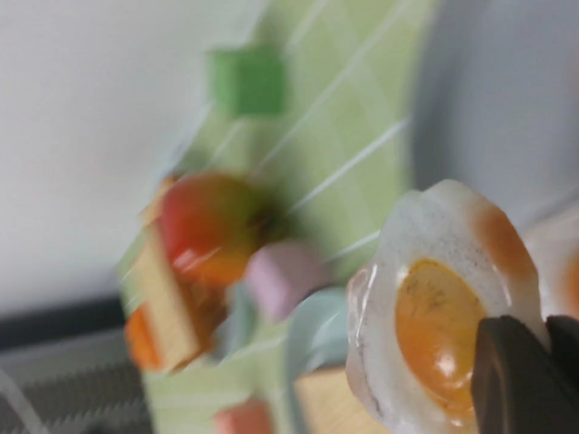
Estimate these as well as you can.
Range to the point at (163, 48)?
0.348 meters
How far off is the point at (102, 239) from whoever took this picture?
0.637 meters
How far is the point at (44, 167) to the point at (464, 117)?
0.373 meters
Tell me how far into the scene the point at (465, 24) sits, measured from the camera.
0.175 meters
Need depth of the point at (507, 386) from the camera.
0.078 meters
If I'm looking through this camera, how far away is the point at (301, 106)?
0.279 meters
